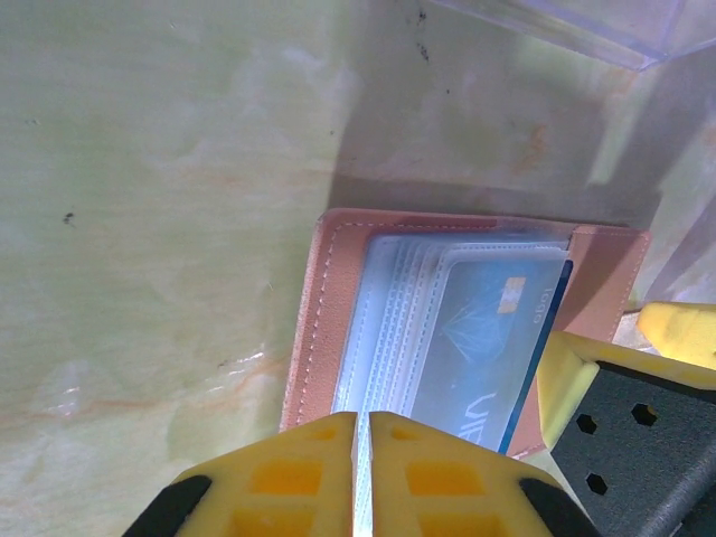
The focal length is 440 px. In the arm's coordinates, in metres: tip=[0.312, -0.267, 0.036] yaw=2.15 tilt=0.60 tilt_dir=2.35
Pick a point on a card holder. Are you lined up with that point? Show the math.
Card holder: at (308, 324)
Where the gripper would land if it went straight down: (317, 358)
Gap right in the image ≈ -0.001 m
Gap up in the image ≈ 0.011 m
Image right, in the arm's axes = (cos(yaw), sin(yaw)) = (cos(2.15), sin(2.15)) = (-0.547, 0.837)
Image up, in the arm's axes = (-sin(yaw), cos(yaw)) = (-0.837, -0.547)
Move = gap right · image right + gap up · image up = -0.001 · (-0.547, 0.837) + 0.011 · (-0.837, -0.547) = (-0.009, -0.007) m
Target = tip + move = (0.312, -0.267) + (-0.009, -0.007) = (0.303, -0.274) m
Distance to move = √((-0.009)² + (-0.007)²) = 0.011 m
Lined up (within 0.02 m)? 0.011 < 0.02, so yes
